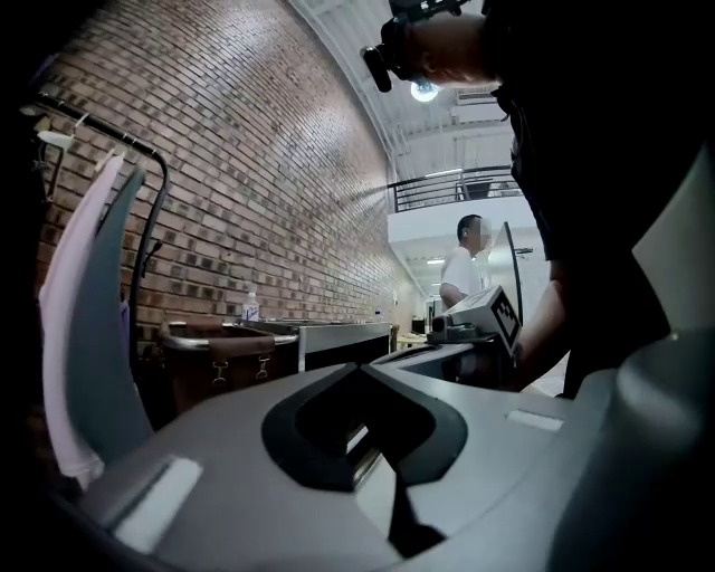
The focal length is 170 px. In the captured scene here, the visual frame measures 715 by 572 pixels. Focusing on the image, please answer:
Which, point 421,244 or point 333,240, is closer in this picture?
point 333,240

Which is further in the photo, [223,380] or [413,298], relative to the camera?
[413,298]

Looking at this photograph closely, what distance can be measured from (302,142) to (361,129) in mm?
2067

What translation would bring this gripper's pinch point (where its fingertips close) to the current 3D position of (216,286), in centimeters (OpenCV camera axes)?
(-61.4, -4.5, 49.6)

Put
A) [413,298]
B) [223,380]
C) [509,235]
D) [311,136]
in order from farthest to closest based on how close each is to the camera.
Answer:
[413,298] → [311,136] → [509,235] → [223,380]

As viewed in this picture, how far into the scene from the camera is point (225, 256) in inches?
25.38

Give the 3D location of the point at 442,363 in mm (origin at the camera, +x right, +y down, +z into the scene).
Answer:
(77, 71, 133)

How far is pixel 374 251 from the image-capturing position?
2.396 metres

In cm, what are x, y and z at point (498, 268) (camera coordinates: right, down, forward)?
(138.3, -15.4, 135.3)

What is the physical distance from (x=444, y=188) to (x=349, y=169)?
90.83 inches

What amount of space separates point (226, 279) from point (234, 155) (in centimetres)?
64.8

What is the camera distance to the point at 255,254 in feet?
2.594

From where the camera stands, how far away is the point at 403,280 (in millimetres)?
4308

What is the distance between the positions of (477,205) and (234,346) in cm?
354.7

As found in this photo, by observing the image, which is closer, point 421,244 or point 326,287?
point 326,287

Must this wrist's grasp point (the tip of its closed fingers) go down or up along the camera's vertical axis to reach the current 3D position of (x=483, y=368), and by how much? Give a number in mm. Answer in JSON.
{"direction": "down", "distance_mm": 31}

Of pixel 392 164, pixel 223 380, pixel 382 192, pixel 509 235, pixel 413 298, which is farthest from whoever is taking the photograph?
pixel 413 298

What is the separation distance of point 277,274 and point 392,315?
102.83 inches

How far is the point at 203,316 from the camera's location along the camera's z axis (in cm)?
54.6

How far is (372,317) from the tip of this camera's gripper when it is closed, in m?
2.146

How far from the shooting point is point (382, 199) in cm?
300.2

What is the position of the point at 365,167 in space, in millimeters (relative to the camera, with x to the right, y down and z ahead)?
(147, -1843, 2326)

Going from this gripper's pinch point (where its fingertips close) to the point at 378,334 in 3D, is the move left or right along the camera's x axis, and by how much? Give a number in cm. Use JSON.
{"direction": "right", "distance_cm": 11.1}

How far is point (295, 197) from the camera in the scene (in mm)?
1048

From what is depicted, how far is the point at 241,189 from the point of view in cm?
69.9

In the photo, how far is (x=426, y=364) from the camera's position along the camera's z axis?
0.428 ft

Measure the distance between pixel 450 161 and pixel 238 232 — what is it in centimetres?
550.5
